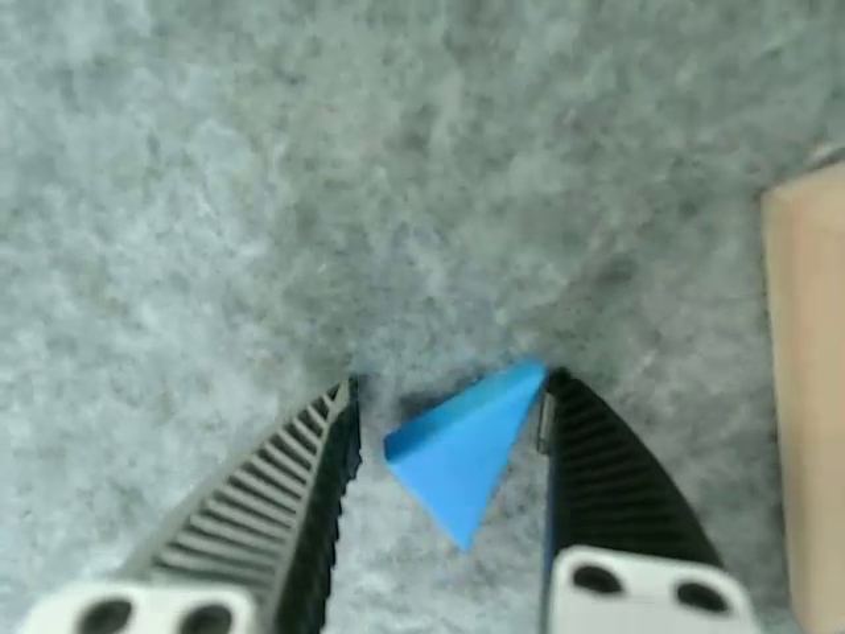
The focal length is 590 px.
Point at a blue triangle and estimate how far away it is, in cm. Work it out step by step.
Location: (462, 443)
Edges: (416, 417), (508, 458)
Apparent span = sqrt((508 - 416)^2 + (458 - 417)^2) = 101 px
Physical span: about 2.0 cm
Depth = focal length * physical span / apparent span = 590 * 2.0 / 101 = 11.7 cm
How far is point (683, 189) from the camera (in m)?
0.102
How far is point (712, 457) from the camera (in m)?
0.130
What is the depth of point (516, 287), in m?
0.109
